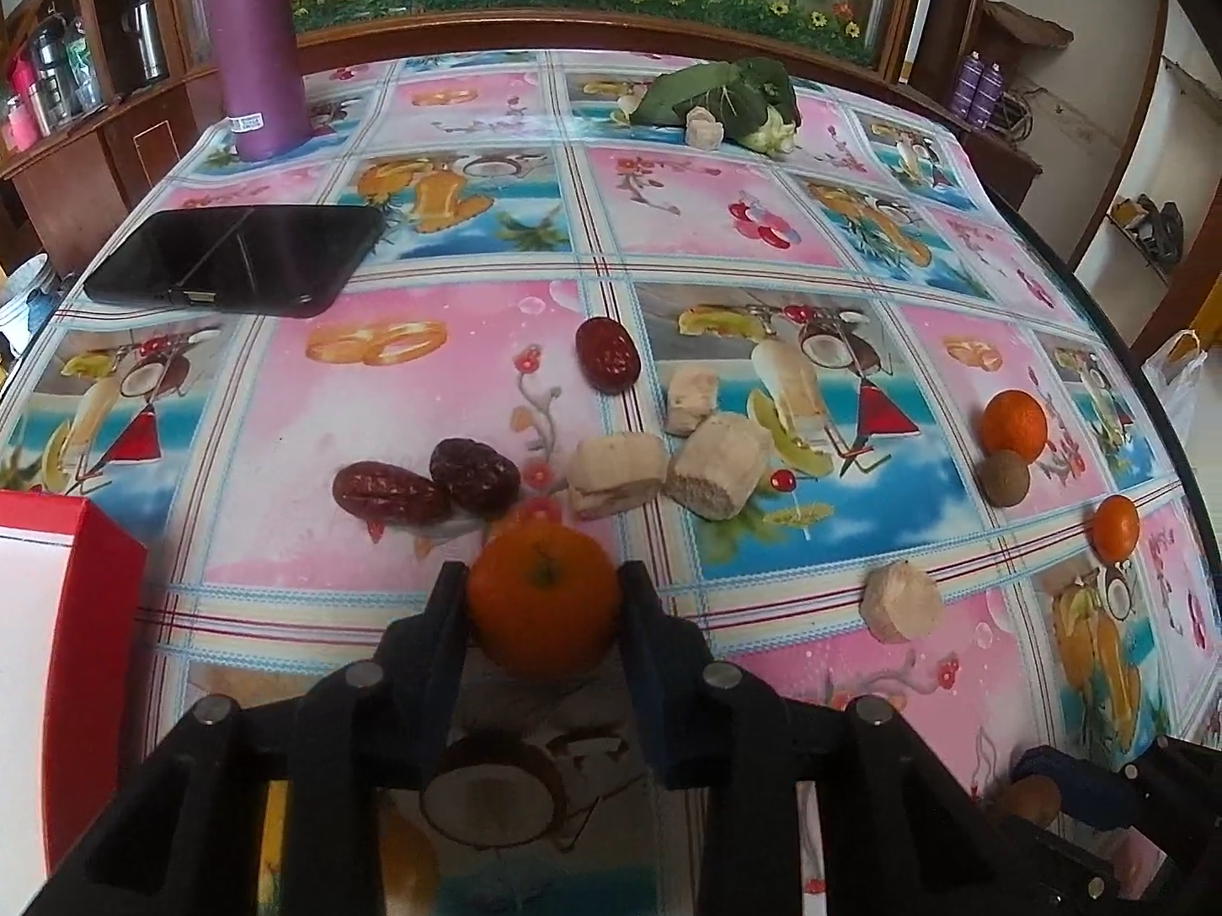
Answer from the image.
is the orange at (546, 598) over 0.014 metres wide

Yes

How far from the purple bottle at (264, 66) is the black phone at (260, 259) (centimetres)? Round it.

20

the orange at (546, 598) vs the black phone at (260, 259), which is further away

black phone

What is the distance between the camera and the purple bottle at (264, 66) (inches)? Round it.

10

